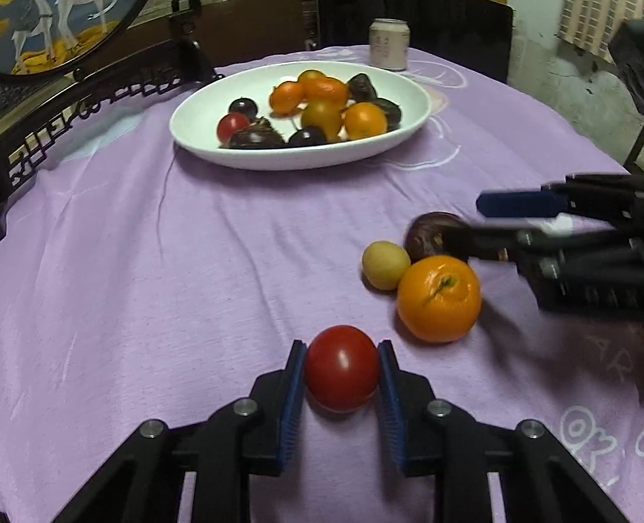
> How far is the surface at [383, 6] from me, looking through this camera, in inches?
Around 70.5 in
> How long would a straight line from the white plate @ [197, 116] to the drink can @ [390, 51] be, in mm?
Around 326 mm
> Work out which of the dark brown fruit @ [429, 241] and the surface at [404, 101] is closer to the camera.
The dark brown fruit @ [429, 241]
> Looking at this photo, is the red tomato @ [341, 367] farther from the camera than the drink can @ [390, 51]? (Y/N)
N
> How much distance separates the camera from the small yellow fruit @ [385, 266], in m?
Around 0.151 m
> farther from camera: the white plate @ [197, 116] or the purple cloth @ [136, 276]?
The white plate
